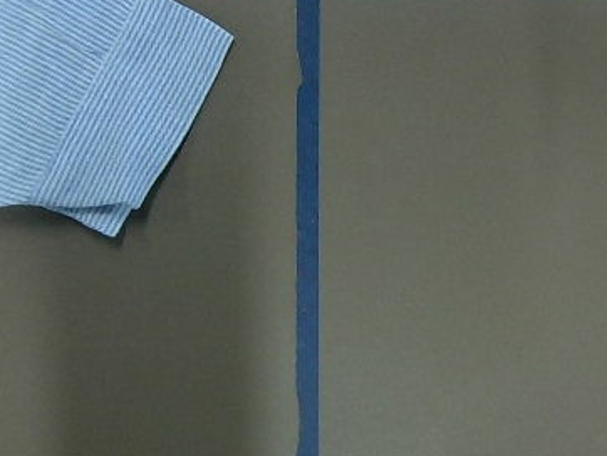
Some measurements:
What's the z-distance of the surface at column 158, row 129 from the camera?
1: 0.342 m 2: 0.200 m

1

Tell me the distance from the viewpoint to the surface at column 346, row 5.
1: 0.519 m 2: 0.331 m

2

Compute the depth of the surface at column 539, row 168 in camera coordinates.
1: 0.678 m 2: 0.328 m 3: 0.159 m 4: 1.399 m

2

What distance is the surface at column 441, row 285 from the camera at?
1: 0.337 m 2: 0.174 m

1

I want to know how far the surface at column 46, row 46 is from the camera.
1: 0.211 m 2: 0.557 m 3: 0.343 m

3

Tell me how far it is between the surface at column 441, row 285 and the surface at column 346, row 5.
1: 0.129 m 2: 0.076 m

1

